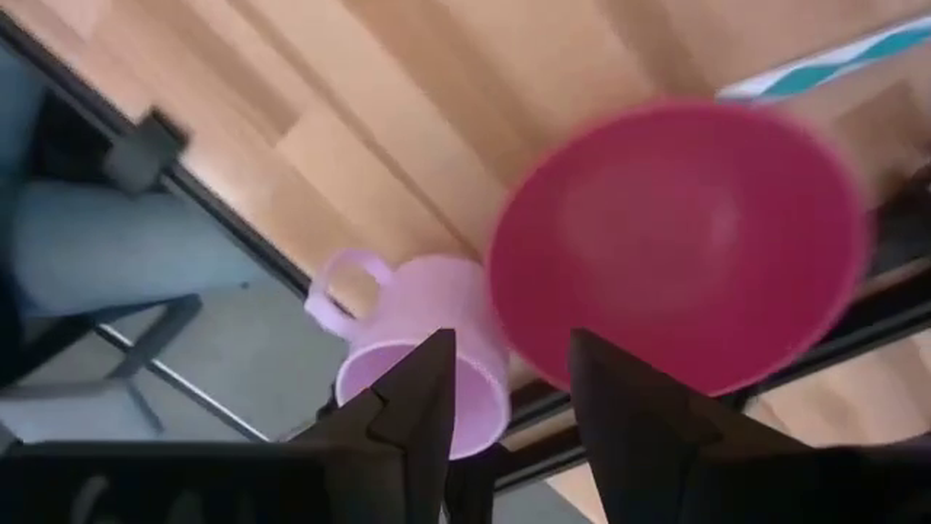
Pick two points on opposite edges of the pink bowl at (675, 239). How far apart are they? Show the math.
Physical size ≈ 14.7 cm
Opposite edges: (493, 238), (869, 256)
Size in the image = √((869 − 493)² + (256 − 238)²) = 376 px
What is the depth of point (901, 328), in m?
0.263
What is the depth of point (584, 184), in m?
0.249
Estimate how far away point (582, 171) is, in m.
0.240
